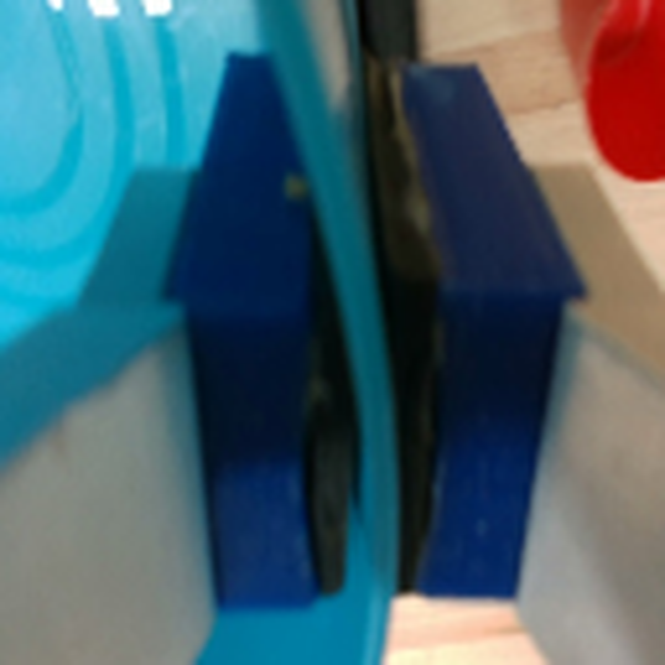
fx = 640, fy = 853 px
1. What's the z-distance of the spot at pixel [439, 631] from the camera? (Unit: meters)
I'd say 0.424 m.
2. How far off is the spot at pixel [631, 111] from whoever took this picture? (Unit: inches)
About 12.6 in from the camera.
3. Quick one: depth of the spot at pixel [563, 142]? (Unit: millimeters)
Depth: 360 mm.
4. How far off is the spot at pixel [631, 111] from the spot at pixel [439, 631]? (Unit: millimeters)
Around 263 mm, point to point.
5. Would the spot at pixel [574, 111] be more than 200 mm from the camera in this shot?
Yes.
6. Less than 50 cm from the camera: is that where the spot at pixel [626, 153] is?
Yes.
